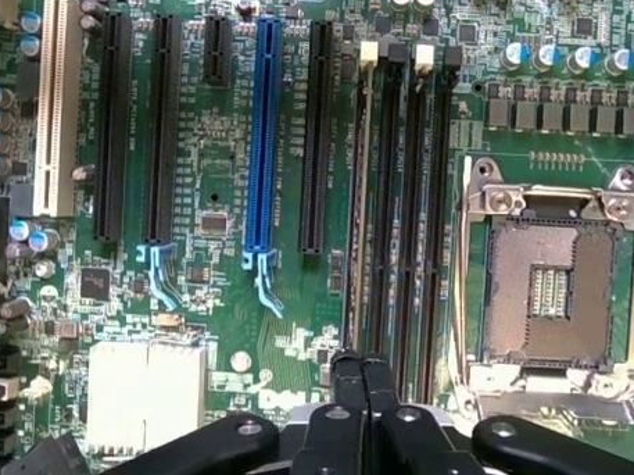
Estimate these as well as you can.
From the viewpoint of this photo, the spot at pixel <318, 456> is 94 millimeters away.
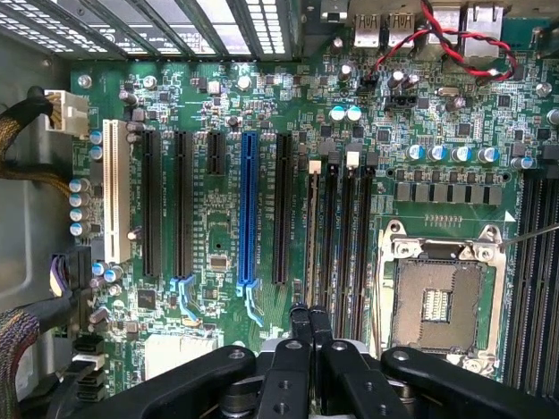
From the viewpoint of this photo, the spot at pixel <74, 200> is 215 millimeters away.
